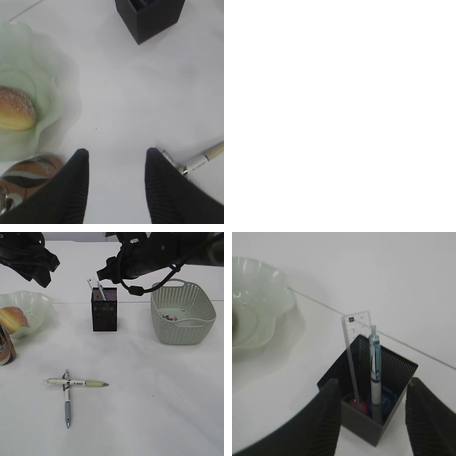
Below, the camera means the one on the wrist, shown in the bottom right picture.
- Straight-line distance, gripper fingertips to the blue pen at <375, 369> in cm?
- 12.1 cm
